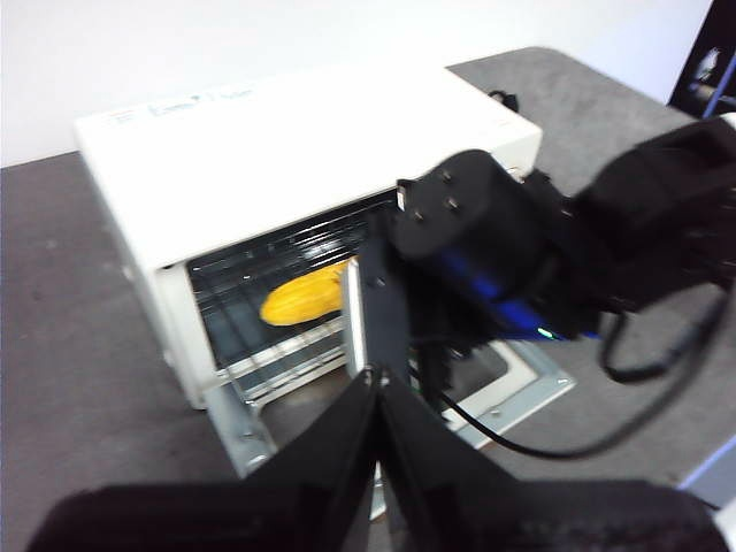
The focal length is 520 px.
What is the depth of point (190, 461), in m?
0.446
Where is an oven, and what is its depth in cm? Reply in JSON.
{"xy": [289, 138], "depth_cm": 43.3}
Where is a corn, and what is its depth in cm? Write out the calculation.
Position in the image: (301, 299)
Edge pixels: (299, 276), (315, 319)
Size in the image = √((315 − 299)² + (319 − 276)²) = 46 px
True size ≈ 3.9 cm
Distance = focal length × true size ÷ size in the image = 520 × 3.9 ÷ 46 = 44.1 cm
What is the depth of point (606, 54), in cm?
131.1
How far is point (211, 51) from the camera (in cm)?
76.4
